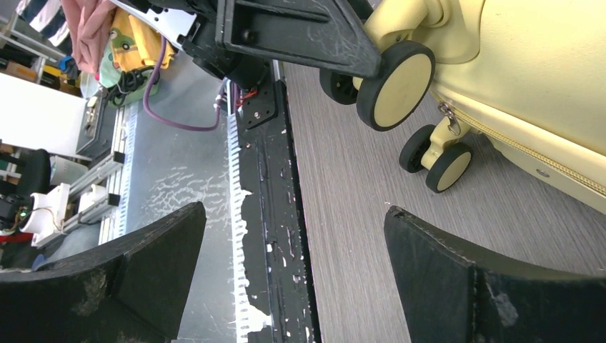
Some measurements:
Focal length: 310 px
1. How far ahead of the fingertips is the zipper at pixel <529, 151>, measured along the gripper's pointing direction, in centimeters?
approx. 4.3cm
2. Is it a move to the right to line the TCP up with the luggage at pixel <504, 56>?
yes
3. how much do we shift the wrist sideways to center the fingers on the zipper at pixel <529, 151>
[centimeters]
right by 13.7cm
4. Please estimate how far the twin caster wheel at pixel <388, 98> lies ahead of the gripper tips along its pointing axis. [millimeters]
approx. 60mm
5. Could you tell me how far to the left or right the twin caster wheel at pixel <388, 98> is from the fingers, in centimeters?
right by 5.2cm
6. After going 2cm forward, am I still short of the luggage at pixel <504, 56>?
yes
